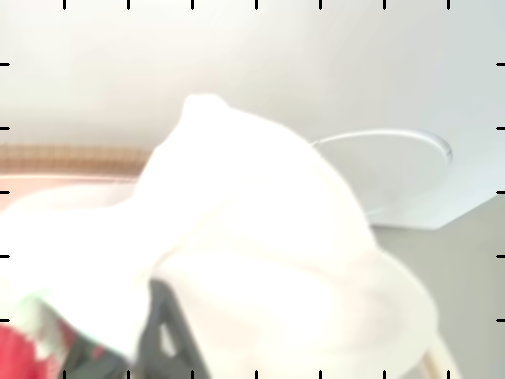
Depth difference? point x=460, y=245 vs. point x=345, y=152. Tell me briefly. Around 5.9 inches deeper.
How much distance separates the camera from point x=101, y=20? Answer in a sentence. I'd say 8.1 inches.
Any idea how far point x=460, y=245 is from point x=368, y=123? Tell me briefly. Straight line: 9.1 inches.
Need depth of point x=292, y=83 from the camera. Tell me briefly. Approximately 10.2 inches.
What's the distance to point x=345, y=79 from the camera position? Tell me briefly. Close to 10.3 inches.
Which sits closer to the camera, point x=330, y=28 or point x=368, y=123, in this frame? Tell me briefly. Closer: point x=330, y=28
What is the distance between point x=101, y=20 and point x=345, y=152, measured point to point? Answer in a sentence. It's about 7.0 inches.
